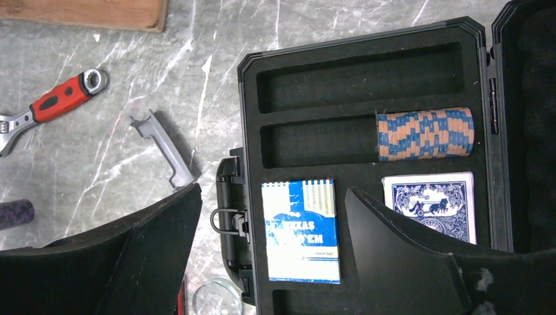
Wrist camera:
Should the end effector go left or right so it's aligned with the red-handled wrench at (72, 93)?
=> left
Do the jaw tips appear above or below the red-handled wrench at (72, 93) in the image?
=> below
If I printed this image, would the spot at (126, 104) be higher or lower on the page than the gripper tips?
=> higher
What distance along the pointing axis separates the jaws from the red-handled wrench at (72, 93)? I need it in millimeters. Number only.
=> 228
